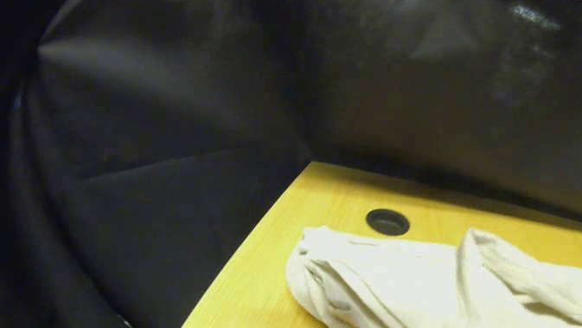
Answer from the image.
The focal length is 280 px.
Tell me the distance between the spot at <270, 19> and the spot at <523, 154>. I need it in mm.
358 mm.

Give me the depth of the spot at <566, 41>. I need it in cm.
15.9 cm.

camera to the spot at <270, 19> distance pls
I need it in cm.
28.1 cm.

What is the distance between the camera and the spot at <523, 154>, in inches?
10.1 in.

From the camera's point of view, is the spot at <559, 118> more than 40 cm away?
No.

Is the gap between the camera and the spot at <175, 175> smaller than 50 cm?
Yes.

